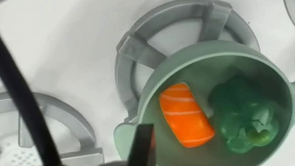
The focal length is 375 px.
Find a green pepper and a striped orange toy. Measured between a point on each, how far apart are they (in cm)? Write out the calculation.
Green pepper: pixel (240, 106), depth ~ 28.0 cm
Striped orange toy: pixel (186, 116), depth ~ 28.6 cm
Gap in the image plane ~ 4.1 cm
Depth gap = 28.6 - 28.0 = 0.6 cm
Straight-line distance = sqrt(gap in the image plane**2 + depth gap**2) = sqrt(4.1**2 + 0.6**2) = 4.1 cm
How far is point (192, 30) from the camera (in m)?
0.303
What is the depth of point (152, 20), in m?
0.294
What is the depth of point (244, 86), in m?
0.290
